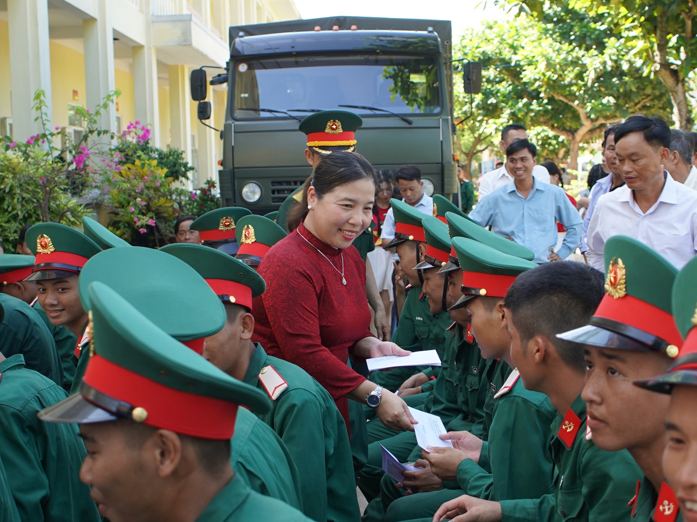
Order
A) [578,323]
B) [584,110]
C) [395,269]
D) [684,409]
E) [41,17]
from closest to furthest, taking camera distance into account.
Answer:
[684,409] < [578,323] < [395,269] < [41,17] < [584,110]

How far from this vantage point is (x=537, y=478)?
275 centimetres

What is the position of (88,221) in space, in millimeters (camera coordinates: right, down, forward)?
(-1353, -206, 4263)

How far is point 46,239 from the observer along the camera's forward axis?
398 centimetres

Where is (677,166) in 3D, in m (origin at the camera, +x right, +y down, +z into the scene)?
(2.37, -0.68, 5.90)

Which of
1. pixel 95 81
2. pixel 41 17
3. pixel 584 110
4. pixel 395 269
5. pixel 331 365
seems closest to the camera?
pixel 331 365

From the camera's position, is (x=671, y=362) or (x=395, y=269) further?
(x=395, y=269)

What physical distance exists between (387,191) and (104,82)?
715 centimetres

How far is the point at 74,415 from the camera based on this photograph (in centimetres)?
159

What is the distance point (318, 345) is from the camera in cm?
327

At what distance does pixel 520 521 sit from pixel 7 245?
7.14 m

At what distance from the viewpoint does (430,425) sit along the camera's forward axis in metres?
3.37

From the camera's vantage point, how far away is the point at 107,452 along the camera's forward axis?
1.60 metres

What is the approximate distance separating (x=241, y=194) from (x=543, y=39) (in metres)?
14.8

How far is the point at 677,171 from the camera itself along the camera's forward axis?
592cm

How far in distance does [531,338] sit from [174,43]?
13.7 m

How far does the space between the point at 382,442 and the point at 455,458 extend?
1.09 meters

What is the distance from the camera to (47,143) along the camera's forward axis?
32.1ft

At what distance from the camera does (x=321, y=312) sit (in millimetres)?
3403

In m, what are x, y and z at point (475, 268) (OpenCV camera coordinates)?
(0.49, 0.03, 3.14)

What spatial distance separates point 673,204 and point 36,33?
28.1 ft

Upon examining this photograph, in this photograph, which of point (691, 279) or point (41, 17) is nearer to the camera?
point (691, 279)

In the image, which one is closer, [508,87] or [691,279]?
[691,279]
